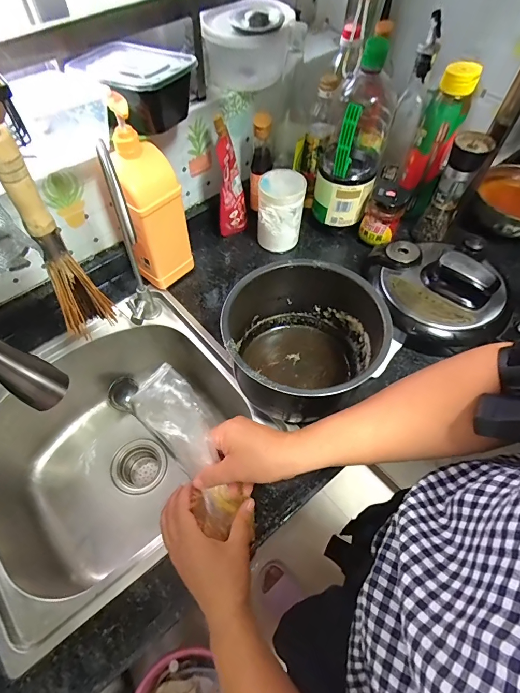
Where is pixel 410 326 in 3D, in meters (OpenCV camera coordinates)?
(0.240, -0.028, 0.617)

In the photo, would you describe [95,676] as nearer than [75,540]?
Yes

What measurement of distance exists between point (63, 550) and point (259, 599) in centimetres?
67.2

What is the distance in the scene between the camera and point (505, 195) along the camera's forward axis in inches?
32.81

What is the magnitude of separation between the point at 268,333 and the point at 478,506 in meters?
0.413

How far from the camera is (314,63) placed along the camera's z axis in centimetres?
74.6

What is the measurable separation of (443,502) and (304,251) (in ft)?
1.837

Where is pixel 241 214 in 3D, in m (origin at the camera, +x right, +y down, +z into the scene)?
(-0.041, -0.261, 0.758)

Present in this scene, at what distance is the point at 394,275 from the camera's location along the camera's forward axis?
66.2cm

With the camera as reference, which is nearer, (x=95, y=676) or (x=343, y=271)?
(x=95, y=676)

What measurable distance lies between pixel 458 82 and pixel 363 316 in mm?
418

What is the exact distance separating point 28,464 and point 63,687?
1.335 feet

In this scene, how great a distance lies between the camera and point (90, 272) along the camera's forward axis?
26.13 inches

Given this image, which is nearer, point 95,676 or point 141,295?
point 95,676

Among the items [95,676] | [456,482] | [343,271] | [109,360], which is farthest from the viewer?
[109,360]

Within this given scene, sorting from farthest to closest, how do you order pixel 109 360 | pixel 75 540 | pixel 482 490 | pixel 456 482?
pixel 109 360 → pixel 75 540 → pixel 456 482 → pixel 482 490

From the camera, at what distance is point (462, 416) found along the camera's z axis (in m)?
0.320

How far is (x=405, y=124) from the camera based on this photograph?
776 millimetres

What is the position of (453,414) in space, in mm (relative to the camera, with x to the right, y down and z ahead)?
(163, 61, 321)

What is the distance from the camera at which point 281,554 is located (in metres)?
1.117

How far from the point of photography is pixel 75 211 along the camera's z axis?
0.590 m

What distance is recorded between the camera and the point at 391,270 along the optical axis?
668 millimetres
